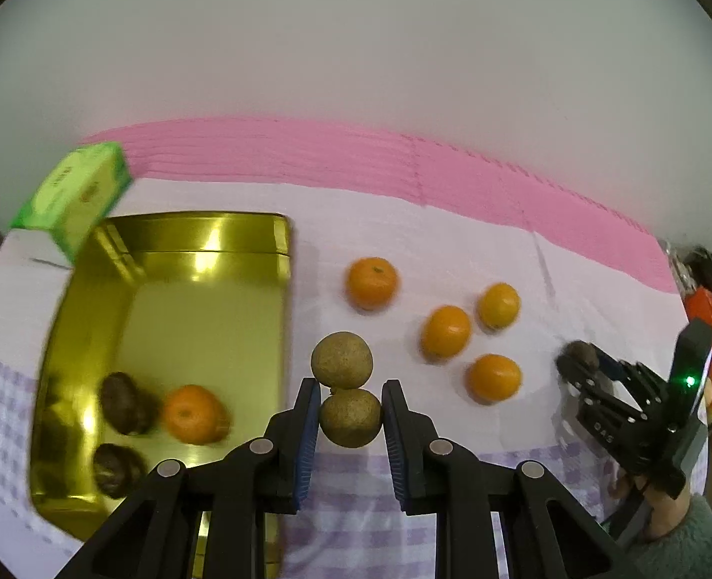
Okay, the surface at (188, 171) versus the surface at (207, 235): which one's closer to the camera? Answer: the surface at (207, 235)
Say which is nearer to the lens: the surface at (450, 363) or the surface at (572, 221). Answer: the surface at (450, 363)
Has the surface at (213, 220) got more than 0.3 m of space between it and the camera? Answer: no
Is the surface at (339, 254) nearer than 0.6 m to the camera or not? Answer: yes
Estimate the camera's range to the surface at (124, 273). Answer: approx. 0.211 m
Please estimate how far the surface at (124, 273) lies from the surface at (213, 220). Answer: approx. 0.100 m
